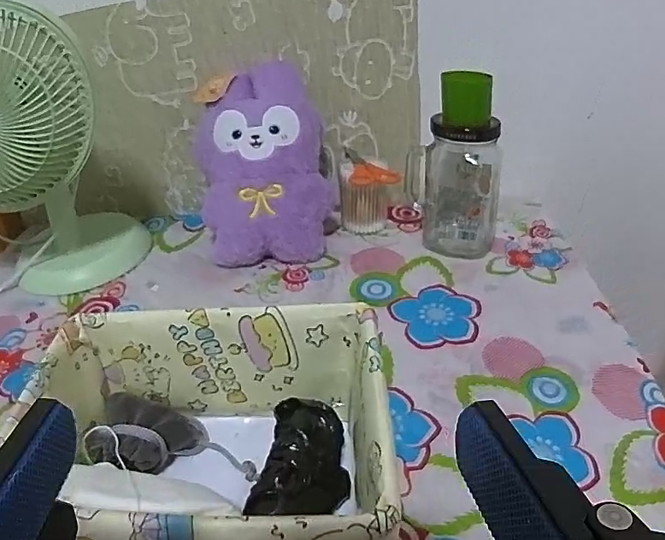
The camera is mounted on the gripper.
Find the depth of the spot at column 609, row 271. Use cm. 71.6
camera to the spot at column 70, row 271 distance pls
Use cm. 51.6
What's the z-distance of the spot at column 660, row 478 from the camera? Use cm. 28.9
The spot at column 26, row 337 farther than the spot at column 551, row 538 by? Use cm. 37.5
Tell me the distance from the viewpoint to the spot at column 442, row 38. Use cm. 55.8
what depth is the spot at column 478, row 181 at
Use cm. 49.6
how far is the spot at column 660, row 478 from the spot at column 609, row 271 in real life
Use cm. 48.7
